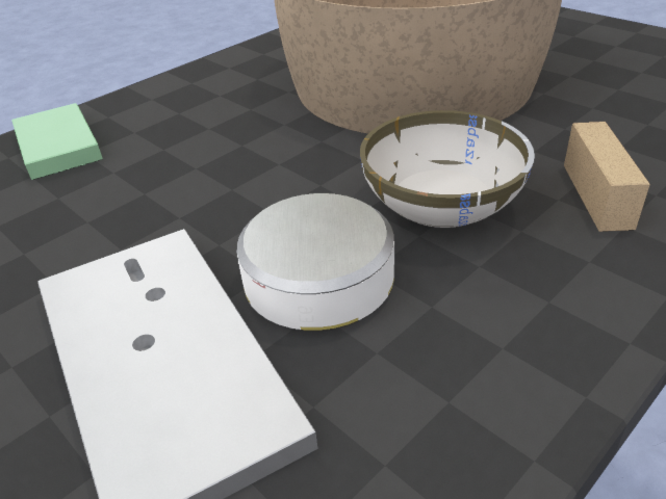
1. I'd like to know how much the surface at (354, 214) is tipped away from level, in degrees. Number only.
0
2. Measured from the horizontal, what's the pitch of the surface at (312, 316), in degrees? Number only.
90
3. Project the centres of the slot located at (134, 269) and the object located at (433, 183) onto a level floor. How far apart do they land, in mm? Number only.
195
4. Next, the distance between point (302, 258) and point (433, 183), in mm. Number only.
134
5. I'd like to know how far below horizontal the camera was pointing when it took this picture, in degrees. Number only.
39
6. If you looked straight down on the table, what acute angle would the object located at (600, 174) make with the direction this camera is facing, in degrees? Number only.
3
